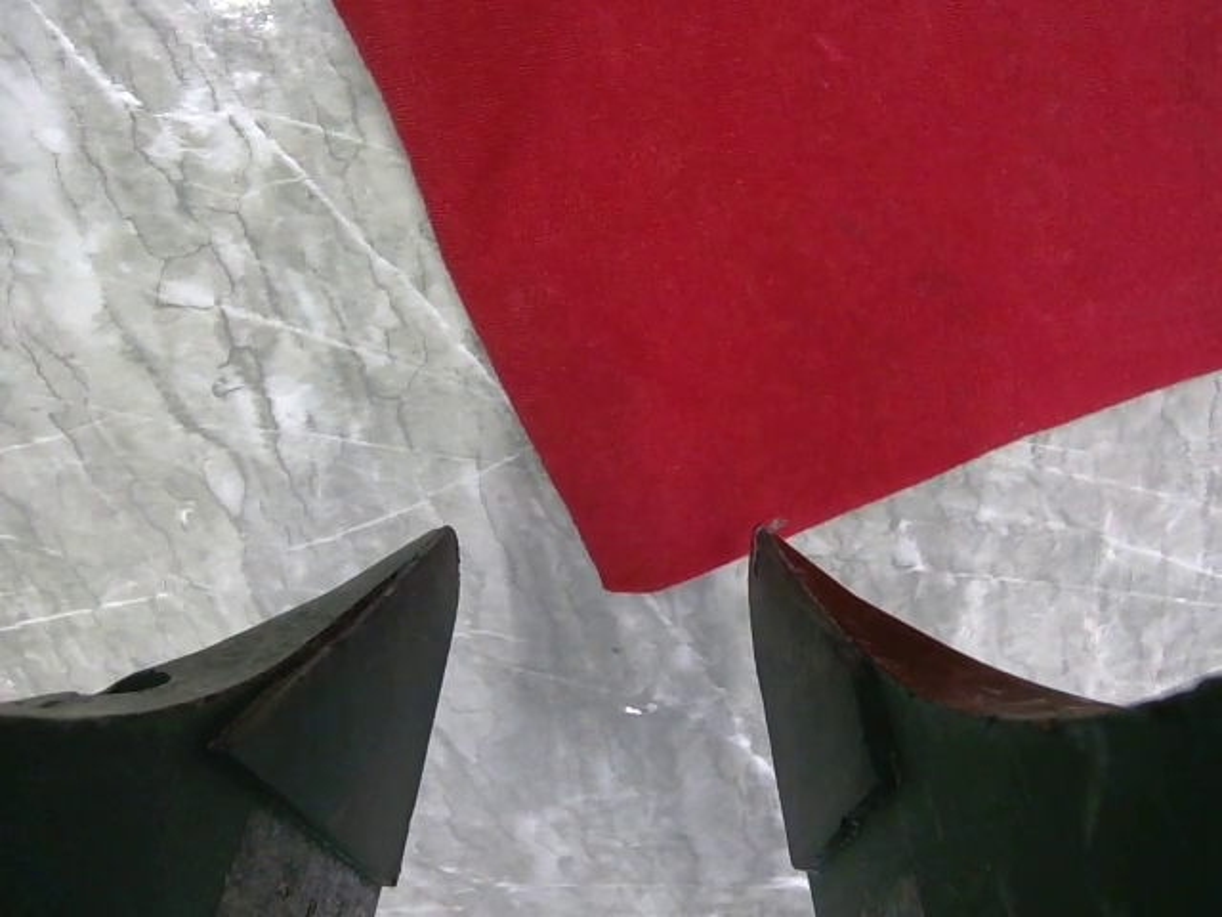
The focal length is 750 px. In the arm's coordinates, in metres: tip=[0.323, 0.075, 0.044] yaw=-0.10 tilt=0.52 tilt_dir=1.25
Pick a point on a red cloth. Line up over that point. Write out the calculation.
Red cloth: at (787, 256)
Going straight down, the gripper lands at: (590, 496)
Error right in the image: about 0.042 m
Error up in the image: about 0.052 m
Image right, in the arm's axes = (cos(yaw), sin(yaw)) = (cos(-0.10), sin(-0.10)) = (0.995, -0.100)
Image up, in the arm's axes = (-sin(yaw), cos(yaw)) = (0.100, 0.995)
Move = error right * image right + error up * image up = 0.042 * (0.995, -0.100) + 0.052 * (0.100, 0.995) = (0.047, 0.048) m
Target = tip + move = (0.323, 0.075) + (0.047, 0.048) = (0.370, 0.123) m
Distance to move = sqrt(0.047^2 + 0.048^2) = 0.067 m
Lined up before the move (within 0.02 m)? 0.067 >= 0.02, so no
